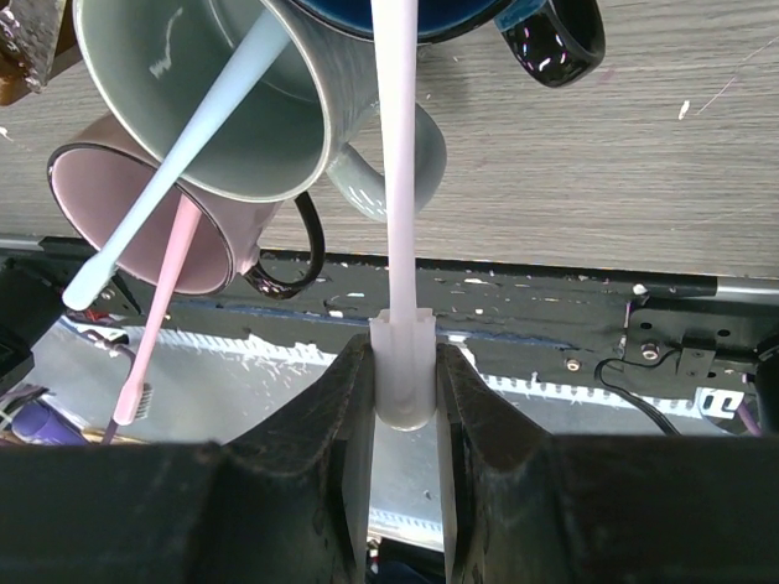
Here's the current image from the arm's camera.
<question>hand lined up w/ the white toothbrush at (265, 42) to within 3 centimeters?
1: Yes 2: No</question>
<answer>2: No</answer>
